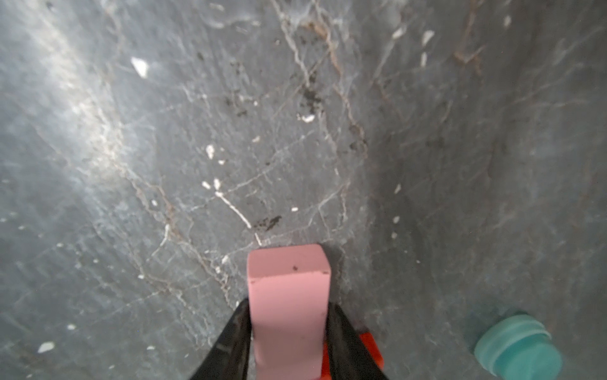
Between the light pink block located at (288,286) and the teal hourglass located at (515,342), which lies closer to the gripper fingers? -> The light pink block
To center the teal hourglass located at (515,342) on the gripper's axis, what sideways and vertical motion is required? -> Right 12.9 cm, down 4.0 cm
